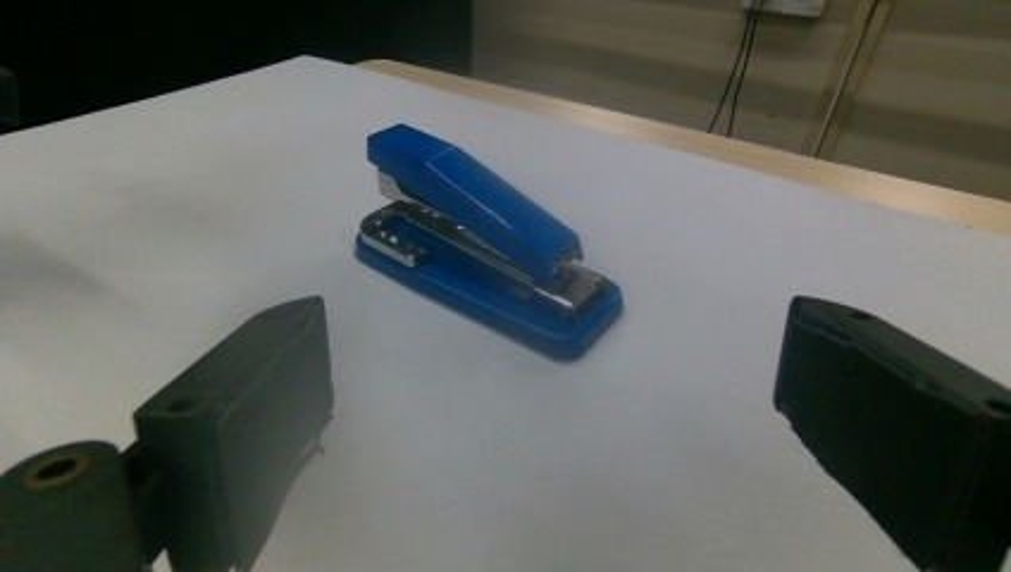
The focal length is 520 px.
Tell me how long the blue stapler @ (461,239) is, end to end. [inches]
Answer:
~5 inches
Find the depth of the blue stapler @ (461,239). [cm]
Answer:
~24 centimetres
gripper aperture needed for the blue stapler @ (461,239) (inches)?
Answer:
~2 inches
